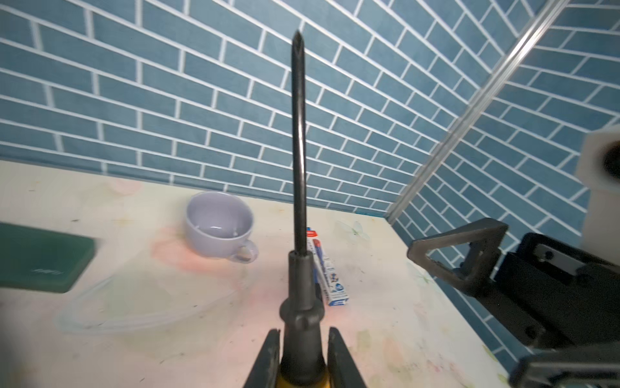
Edge to edge, the cup spans 4 inches.
The distance from the camera to the green case is 11 inches.
The estimated depth of the cup from the camera is 17 inches.
Straight-line distance, the cup at 218,216 to the green case at 46,259: 9 inches.
